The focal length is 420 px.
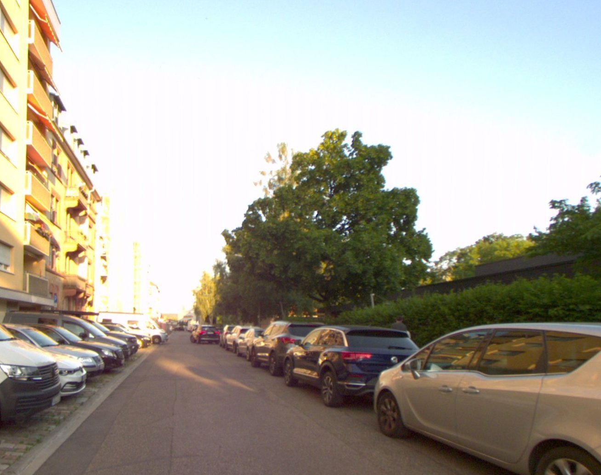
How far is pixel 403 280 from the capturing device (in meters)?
21.5

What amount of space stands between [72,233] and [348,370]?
2992 cm

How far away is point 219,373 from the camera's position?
42.8 ft

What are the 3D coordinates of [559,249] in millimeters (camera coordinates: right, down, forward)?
(6695, 547, 13859)

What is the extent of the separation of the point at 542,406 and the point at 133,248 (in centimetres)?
5980

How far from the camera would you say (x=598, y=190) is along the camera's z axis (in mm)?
13773

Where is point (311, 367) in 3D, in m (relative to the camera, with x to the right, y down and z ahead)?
(0.22, 2.68, 8.80)

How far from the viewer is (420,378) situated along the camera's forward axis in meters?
5.29

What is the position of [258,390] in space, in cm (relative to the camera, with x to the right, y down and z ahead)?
(-100, 366, 983)

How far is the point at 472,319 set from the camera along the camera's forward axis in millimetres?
12969

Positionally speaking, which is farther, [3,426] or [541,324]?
[541,324]

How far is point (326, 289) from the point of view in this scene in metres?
28.0

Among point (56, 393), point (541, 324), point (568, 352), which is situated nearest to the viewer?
point (568, 352)

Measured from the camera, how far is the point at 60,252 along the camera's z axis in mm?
27108

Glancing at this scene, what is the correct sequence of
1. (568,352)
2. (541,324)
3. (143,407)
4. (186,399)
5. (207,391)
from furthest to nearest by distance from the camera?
(541,324), (207,391), (186,399), (143,407), (568,352)

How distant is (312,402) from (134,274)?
178 ft

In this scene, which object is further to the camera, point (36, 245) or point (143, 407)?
point (36, 245)

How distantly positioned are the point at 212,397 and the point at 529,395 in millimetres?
6473

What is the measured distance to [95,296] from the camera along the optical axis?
37.9m

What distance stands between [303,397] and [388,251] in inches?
573

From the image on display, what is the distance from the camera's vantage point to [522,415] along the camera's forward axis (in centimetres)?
391

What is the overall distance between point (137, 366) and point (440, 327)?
10.8 meters
